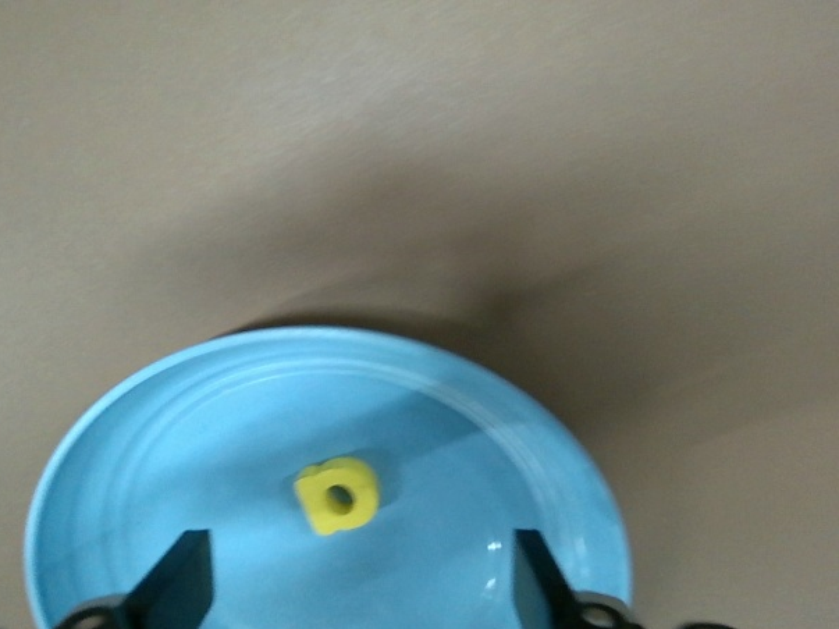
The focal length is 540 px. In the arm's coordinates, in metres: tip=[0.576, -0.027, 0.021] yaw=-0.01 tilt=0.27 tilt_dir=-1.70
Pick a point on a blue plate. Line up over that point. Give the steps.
Blue plate: at (201, 444)
Going straight down, the gripper lands at: (367, 516)
Gap right in the picture ≈ -0.055 m
Gap up in the picture ≈ 0.022 m
Picture right, in the arm's axes = (cos(yaw), sin(yaw)) = (cos(-0.01), sin(-0.01)) = (1.000, -0.010)
Picture up, in the arm's axes = (-sin(yaw), cos(yaw)) = (0.010, 1.000)
Move = gap right × picture right + gap up × picture up = -0.055 × (1.000, -0.010) + 0.022 × (0.010, 1.000) = (-0.055, 0.023) m
New position = tip + move = (0.576, -0.027) + (-0.055, 0.023) = (0.521, -0.004) m
Distance to move = √((-0.055)² + 0.023²) = 0.060 m
Lined up to begin with (within 0.02 m)? 0.060 ≥ 0.02, so no
